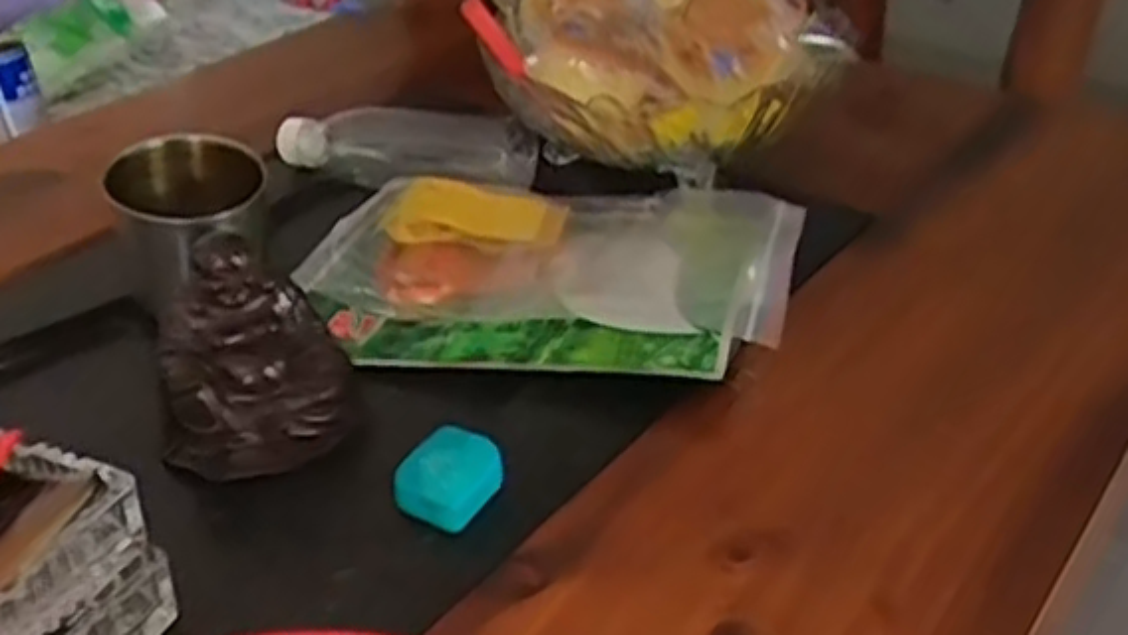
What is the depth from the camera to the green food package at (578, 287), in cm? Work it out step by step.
Edge pixels: (291, 274), (788, 293)
Real span across the view ≈ 28.4 cm
Apparent span = sqrt((788 - 291)^2 + (293 - 274)^2) = 497 px
Focal length ≈ 1120 px
Depth = focal length * real span / apparent span = 1120 * 28.4 / 497 = 64.0 cm
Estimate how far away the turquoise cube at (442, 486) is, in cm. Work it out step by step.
Edge pixels: (486, 436), (412, 517)
Real span across the view ≈ 5.0 cm
Apparent span = sqrt((486 - 412)^2 + (517 - 436)^2) = 110 px
Depth = focal length * real span / apparent span = 1120 * 5.0 / 110 = 50.9 cm
